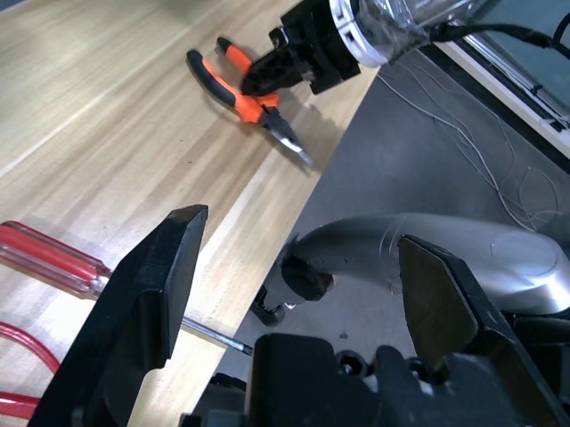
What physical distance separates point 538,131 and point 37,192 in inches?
87.26

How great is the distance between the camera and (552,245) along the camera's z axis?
326mm

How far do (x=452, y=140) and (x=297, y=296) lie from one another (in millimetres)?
1267

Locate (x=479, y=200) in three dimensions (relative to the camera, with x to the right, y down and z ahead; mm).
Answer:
(825, -66, 1454)

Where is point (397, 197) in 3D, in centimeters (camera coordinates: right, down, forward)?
(41.9, -7.0, 126.7)

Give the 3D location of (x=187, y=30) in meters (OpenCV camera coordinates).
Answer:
(-0.094, -0.187, 0.352)

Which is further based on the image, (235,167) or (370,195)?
(370,195)

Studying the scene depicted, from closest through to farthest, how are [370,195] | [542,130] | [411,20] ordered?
1. [411,20]
2. [370,195]
3. [542,130]

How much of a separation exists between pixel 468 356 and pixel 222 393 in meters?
0.401

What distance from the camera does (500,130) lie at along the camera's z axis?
68.15 inches

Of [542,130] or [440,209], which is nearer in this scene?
[440,209]

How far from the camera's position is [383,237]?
42.3cm

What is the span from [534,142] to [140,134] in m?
2.141

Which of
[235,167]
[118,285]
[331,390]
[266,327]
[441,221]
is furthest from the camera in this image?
[266,327]

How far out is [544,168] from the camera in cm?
174.7

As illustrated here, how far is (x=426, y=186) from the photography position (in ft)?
4.442

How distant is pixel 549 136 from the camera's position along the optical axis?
1.797m

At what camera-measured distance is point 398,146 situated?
1.381 m

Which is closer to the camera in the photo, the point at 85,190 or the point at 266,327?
the point at 85,190

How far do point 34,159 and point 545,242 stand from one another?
438mm

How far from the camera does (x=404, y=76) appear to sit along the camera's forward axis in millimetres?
1604

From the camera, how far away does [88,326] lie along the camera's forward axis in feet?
0.223

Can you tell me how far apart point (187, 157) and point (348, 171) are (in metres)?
0.984
